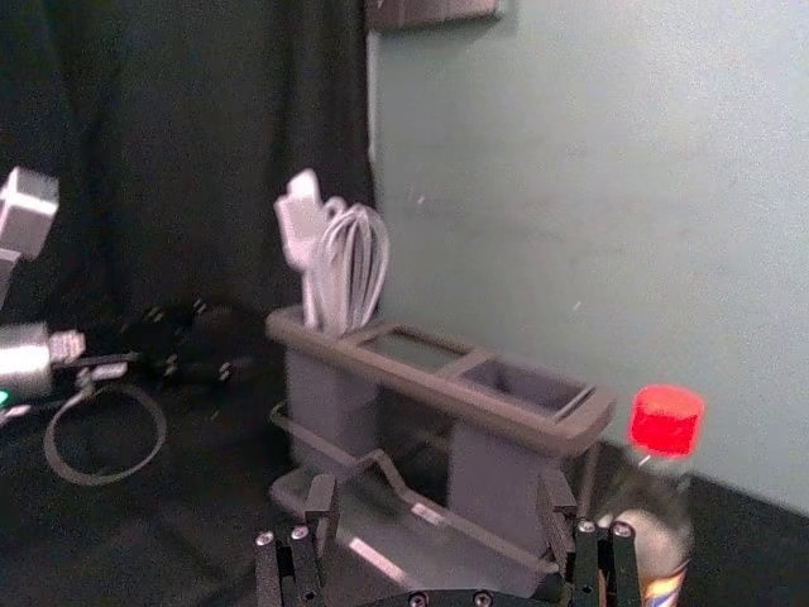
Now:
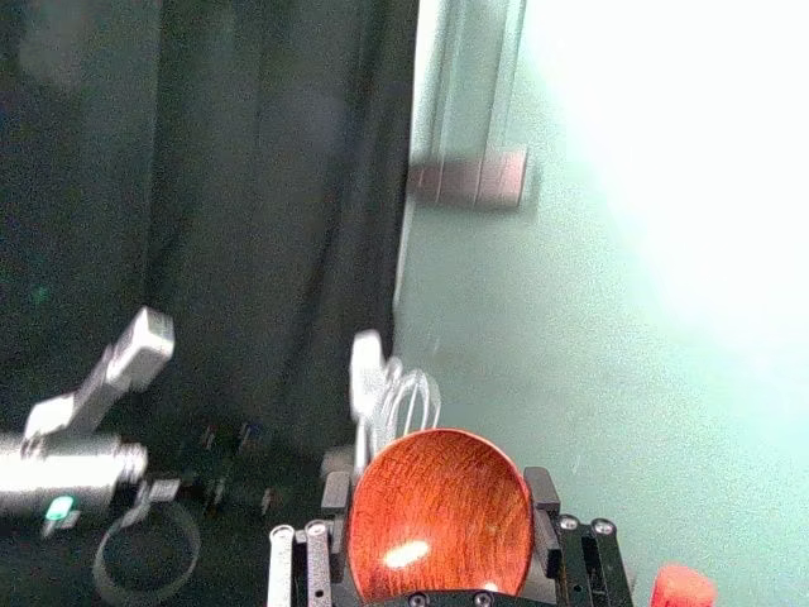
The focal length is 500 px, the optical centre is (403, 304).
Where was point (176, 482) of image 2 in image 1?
[122, 365]
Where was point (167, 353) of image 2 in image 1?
[49, 212]
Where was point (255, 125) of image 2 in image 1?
out of view
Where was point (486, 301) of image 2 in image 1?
[467, 140]
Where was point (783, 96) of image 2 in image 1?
out of view
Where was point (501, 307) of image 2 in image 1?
[485, 145]
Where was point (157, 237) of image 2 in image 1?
[81, 107]
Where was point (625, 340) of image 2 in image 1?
[623, 163]
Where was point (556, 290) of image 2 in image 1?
[545, 115]
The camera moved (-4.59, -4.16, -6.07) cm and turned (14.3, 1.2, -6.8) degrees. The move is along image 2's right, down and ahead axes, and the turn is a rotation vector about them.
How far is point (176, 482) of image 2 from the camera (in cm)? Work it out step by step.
Match in image 1: (122, 365)
Lens distortion: small
Corrected for the turn = (122, 365) rotated by (-14.3, -1.2, 6.8) degrees = (78, 462)
Shift in x = 78 - 176 = -98 px
Pixels from centre = 78 - 403 = -325 px
Depth = (focal length * move right - pixels from centre * move ahead) / shift = (500 * (-4.59) - (-325) * (-6.07)) / (-98) = (-2295 - 1972.75) / (-98) = -4267.75 / (-98) = 43.5 cm
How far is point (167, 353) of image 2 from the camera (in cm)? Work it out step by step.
Match in image 1: (49, 212)
Lens distortion: small
Corrected for the turn = (49, 212) rotated by (-14.3, -1.2, 6.8) degrees = (48, 296)
Shift in x = 48 - 167 = -119 px
Pixels from centre = 48 - 403 = -355 px
Depth = (focal length * move right - pixels from centre * move ahead) / shift = (500 * (-4.59) - (-355) * (-6.07)) / (-119) = (-2295 - 2154.85) / (-119) = -4449.85 / (-119) = 37.4 cm
